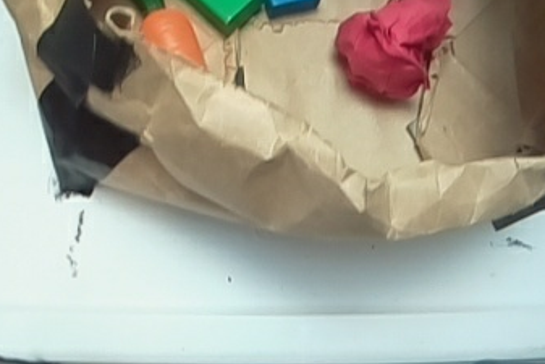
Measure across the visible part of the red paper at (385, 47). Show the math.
Physical size: about 5.3 cm
Endpoints: (335, 47), (437, 47)
Size in pixels = 437 - 335 = 102 px
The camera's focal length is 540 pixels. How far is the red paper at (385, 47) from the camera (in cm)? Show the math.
Depth = focal length * physical size / size in pixels = 540 * 5.3 / 102 = 28.1 cm
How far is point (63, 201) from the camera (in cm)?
29.7
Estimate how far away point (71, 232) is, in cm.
29.5
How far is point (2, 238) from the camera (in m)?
0.295
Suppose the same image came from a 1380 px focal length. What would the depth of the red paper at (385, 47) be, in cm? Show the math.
Depth = focal length * physical size / size in pixels = 1380 * 5.3 / 102 = 71.7 cm
